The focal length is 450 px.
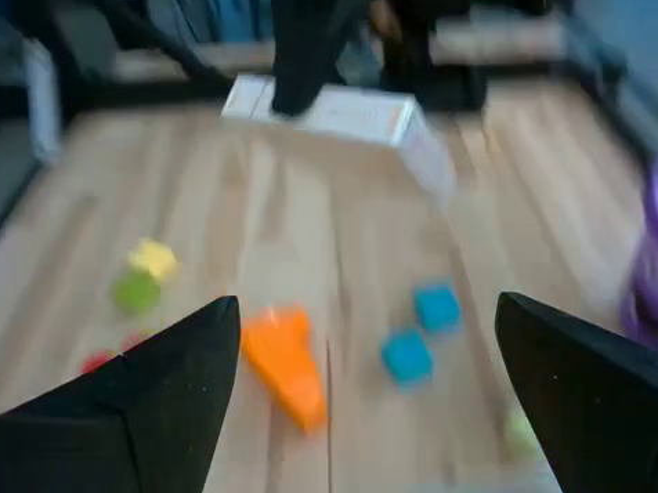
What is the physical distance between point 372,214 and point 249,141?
8.32 inches

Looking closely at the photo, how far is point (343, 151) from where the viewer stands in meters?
0.561

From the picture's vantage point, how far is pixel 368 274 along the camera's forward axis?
428mm

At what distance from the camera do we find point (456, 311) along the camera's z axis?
37.1 cm

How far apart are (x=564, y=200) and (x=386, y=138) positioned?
15.19 inches

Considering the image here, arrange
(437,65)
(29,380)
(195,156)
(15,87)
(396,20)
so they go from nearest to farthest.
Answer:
(396,20) < (437,65) < (29,380) < (195,156) < (15,87)

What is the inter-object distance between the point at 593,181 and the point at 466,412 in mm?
316

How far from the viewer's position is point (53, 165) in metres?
0.584

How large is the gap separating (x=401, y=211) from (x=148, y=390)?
1.420 feet

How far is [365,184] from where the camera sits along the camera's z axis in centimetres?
51.4

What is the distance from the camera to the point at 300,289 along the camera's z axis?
42.1 cm

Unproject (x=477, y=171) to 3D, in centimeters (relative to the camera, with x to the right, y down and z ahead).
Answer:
(17.1, -8.6, 51.6)

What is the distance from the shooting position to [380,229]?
1.525ft

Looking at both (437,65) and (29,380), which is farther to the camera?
(29,380)

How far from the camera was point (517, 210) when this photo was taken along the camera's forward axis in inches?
18.47

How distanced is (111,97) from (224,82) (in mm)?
176

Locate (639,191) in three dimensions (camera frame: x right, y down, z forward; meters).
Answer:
(0.335, -0.060, 0.476)

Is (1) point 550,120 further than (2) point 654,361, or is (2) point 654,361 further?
(1) point 550,120

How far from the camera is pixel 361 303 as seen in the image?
407 mm

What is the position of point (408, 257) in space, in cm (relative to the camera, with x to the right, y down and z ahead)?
(7.7, 1.1, 43.8)

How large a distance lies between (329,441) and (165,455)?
0.924ft

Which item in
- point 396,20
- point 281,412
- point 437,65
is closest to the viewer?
point 396,20

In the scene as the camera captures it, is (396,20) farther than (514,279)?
No
